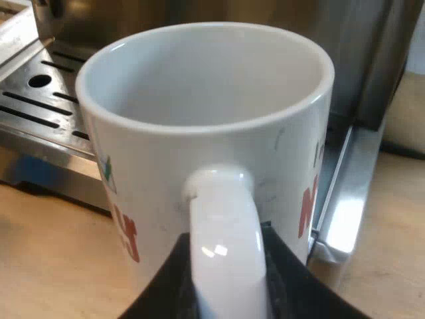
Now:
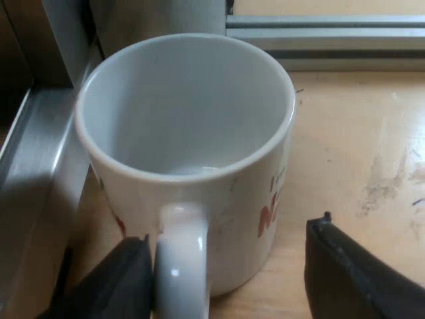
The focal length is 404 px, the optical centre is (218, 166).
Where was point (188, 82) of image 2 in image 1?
out of view
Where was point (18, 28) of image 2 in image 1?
[374, 97]
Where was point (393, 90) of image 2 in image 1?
out of view
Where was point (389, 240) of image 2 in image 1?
out of view
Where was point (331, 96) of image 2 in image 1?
out of view
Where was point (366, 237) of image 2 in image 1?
out of view
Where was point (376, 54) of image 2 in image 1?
out of view
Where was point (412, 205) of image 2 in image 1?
out of view
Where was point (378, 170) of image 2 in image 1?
out of view
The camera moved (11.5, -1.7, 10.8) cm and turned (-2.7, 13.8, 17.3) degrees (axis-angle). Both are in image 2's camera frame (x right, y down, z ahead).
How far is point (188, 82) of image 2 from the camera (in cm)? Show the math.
Same point in image 1: out of view, so can't triangulate
Depth by eye ≈ 19.1 cm
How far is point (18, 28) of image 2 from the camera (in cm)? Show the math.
Same point in image 1: (374, 97)
Lens distortion: small
Without the rotation = (374, 97) rotated by (2.7, -13.8, -17.3) degrees = (244, 54)
Disparity in x = 244 - 18 = 226 px
Pixels from centre = 244 - 218 = 26 px
Depth = (focal length · move right - pixels from centre · move ahead) / disparity = (404 · 11.5 - 26 · 10.8) / 226 = (4646 - 280.8) / 226 = 4365.2 / 226 = 19.3 cm
